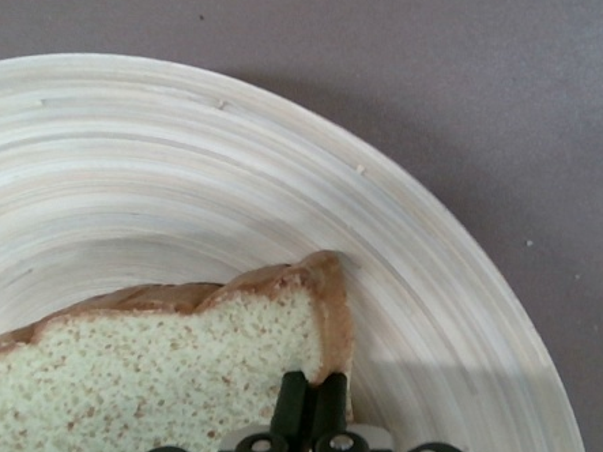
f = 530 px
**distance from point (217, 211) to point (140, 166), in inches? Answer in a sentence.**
Measured point to point, point (217, 211) and point (140, 166) are 1.0 in apart.

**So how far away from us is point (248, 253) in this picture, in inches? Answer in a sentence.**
Point (248, 253) sits 6.8 in from the camera.

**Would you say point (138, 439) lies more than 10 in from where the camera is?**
nope

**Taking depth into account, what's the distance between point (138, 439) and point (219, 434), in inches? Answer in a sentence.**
Point (138, 439) and point (219, 434) sit about 1.0 in from each other.

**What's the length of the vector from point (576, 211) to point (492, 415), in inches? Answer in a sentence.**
The direct distance between point (576, 211) and point (492, 415) works out to 2.7 in.

